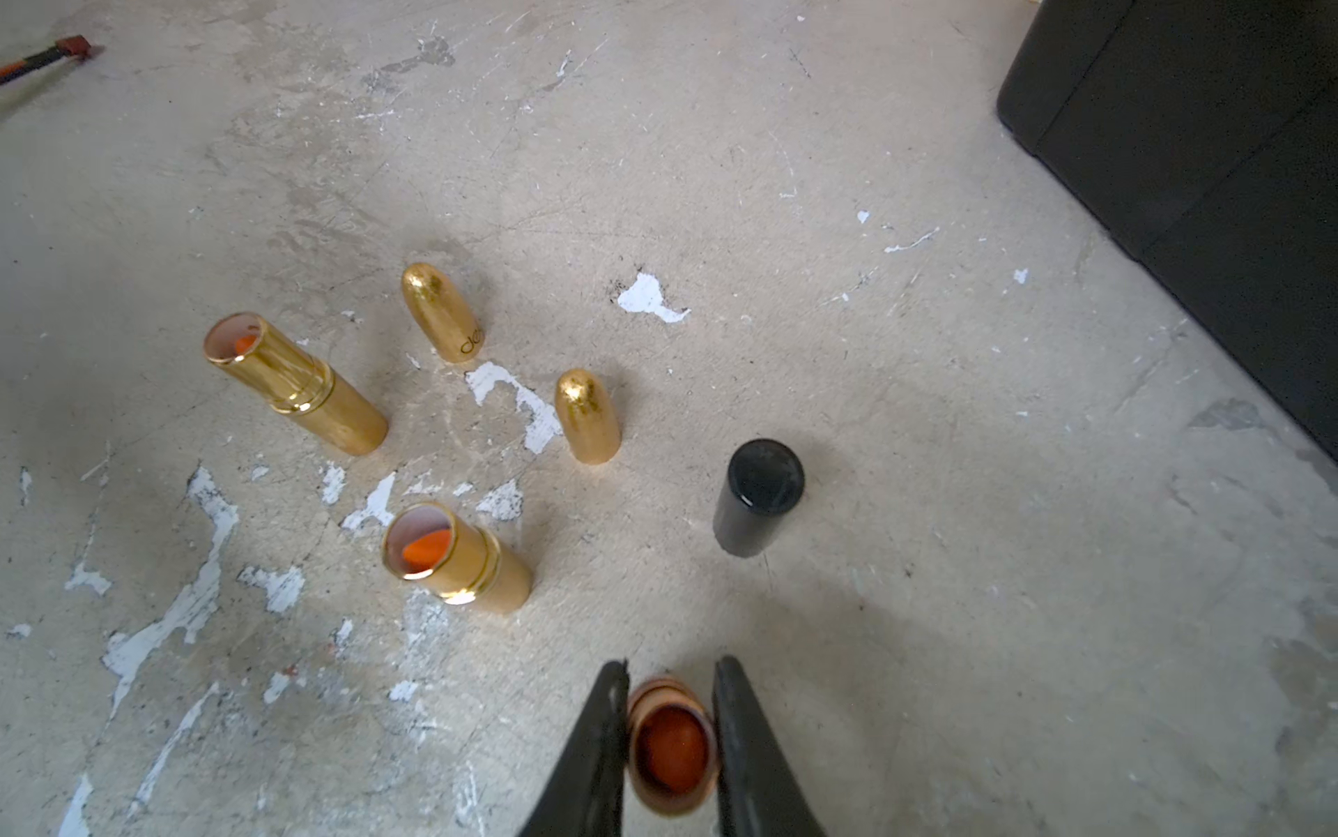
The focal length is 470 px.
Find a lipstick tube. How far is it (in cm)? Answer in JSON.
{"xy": [304, 390], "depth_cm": 14.2}
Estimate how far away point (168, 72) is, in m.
0.282
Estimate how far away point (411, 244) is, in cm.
22.0
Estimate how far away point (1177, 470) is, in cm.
16.8
